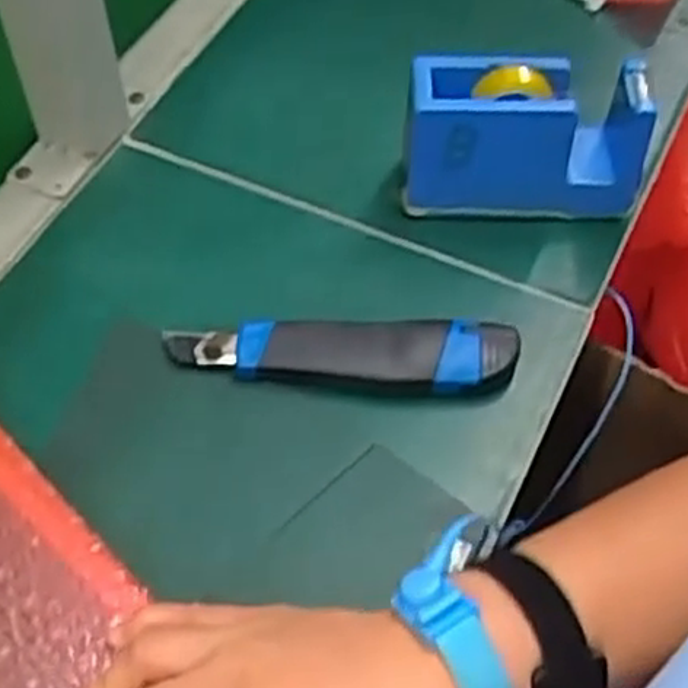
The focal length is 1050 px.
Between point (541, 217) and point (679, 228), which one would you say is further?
point (679, 228)

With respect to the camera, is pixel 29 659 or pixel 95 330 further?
pixel 95 330

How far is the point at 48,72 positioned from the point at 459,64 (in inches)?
9.54

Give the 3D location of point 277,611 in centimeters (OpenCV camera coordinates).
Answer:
(-2.6, 10.6, 41.5)

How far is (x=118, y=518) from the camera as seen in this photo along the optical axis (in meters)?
0.530

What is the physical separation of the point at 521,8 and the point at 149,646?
0.905 m

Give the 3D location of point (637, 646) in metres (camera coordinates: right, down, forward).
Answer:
(0.118, 0.121, 0.419)

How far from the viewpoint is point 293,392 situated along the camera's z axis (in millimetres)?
527

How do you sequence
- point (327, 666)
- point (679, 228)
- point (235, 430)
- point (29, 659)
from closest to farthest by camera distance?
point (327, 666)
point (29, 659)
point (235, 430)
point (679, 228)

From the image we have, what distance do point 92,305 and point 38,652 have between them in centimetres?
19.9

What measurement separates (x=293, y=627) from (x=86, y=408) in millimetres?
184

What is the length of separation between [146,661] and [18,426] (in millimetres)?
179

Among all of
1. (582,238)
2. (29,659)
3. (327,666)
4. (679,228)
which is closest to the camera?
(327,666)

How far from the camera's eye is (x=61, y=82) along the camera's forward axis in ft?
2.067

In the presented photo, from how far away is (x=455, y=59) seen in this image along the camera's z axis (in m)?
0.568

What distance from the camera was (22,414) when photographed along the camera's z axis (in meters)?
0.529

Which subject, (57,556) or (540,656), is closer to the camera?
(540,656)

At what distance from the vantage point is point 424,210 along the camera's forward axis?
1.969ft

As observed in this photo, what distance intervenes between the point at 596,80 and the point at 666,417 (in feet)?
0.799

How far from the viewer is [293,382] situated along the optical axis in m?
0.529

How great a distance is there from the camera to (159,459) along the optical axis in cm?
52.9

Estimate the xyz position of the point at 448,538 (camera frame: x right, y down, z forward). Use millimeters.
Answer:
(41, 77, 413)

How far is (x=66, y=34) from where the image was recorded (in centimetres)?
60.1
